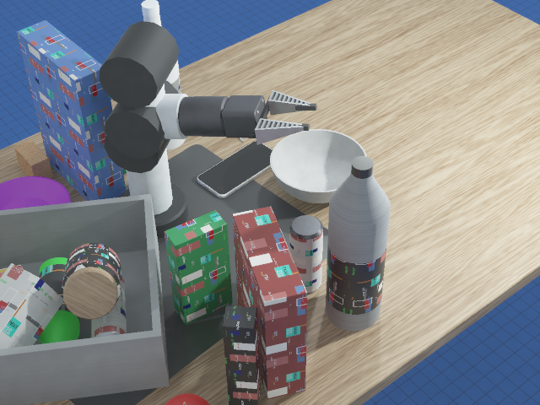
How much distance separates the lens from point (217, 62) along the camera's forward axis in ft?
6.533

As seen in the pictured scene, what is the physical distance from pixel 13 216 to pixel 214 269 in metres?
0.347

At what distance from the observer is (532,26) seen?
6.803ft

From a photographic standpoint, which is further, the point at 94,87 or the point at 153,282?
the point at 94,87

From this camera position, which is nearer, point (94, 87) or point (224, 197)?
point (94, 87)

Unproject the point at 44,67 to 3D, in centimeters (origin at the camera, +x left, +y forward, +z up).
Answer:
(37.6, 152.5, 22.6)

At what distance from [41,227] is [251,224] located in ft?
1.317

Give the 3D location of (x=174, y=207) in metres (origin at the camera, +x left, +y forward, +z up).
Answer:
(0.168, 1.605, -0.010)

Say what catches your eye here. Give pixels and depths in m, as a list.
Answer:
- box (199, 266): 1.389 m

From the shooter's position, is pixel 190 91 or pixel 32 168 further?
pixel 190 91

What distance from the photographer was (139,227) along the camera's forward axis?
1.538m

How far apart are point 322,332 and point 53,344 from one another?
16.47 inches

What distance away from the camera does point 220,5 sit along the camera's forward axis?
12.108 feet

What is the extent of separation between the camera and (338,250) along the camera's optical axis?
1.334 m

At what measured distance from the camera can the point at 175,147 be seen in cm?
178.0

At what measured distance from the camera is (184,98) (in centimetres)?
143.8

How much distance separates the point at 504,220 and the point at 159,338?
67.7 cm

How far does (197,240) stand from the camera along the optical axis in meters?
1.351
